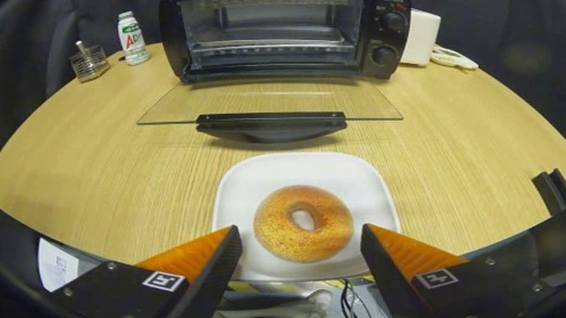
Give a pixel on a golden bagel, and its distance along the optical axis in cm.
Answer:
[303,223], 19.0 cm

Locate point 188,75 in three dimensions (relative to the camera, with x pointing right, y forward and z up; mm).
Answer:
(-157, 361, 153)

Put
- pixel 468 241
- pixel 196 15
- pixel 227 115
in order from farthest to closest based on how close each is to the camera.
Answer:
pixel 196 15 → pixel 227 115 → pixel 468 241

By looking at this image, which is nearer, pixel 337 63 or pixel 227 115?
pixel 227 115

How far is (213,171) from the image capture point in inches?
9.58

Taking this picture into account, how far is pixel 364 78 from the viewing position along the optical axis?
38.5 cm

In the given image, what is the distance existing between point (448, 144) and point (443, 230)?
0.455 ft

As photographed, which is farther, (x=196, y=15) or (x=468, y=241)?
(x=196, y=15)

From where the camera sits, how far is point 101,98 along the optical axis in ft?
1.31

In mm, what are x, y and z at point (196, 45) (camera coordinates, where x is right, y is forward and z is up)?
(-146, 349, 211)

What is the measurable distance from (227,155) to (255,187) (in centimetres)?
6.0

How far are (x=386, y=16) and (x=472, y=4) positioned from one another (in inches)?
32.66

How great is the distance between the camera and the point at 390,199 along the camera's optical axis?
19.4 cm

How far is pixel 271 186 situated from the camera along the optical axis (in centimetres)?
22.5

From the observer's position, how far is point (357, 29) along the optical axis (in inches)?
11.59

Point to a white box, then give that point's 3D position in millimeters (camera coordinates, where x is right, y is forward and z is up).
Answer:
(422, 37), at (280, 384, 283)

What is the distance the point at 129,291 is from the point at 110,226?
17.1 centimetres

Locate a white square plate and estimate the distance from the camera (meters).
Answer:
(257, 181), 0.229 meters

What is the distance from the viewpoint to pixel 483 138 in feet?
0.86

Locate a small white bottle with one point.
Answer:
(133,38)

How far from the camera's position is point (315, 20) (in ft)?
1.46

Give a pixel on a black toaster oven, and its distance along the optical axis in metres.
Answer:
[284, 32], 0.397 metres

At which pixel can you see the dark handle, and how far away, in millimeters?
[270, 126], 240 millimeters
